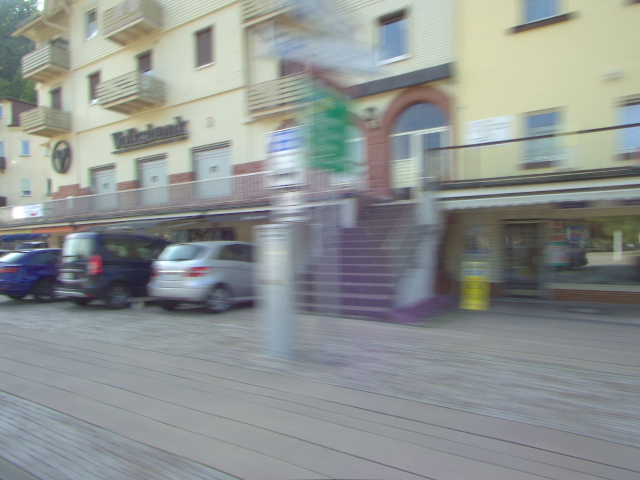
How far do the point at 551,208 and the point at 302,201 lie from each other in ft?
25.6

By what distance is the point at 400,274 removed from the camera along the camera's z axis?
7.61m

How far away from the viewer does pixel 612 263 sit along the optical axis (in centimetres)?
1002

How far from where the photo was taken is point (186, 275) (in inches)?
330

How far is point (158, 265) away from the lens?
8906mm

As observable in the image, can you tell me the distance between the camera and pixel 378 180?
13059 millimetres

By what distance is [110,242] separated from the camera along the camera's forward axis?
31.0ft

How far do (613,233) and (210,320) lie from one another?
10301mm

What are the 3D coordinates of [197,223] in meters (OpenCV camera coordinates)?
(-4.39, -0.58, 14.26)

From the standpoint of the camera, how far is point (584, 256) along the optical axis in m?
10.7

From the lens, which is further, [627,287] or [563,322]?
[627,287]

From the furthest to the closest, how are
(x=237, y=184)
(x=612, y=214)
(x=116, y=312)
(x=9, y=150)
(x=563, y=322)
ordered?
(x=9, y=150), (x=237, y=184), (x=612, y=214), (x=116, y=312), (x=563, y=322)

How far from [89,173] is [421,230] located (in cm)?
2053

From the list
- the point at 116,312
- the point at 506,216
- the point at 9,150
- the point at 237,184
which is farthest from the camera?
the point at 9,150

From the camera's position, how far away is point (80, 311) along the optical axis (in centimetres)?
919

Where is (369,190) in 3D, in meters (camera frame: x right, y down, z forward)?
(1.66, -1.60, 13.23)

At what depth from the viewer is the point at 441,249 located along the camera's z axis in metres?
12.2

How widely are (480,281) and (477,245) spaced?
2.89ft

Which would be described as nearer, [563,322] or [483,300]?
[563,322]

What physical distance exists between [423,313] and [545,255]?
15.8 ft

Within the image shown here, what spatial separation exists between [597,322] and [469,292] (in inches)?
104

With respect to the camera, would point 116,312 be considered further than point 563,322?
Yes

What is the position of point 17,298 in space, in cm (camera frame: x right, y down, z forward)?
(-861, 159, 1147)
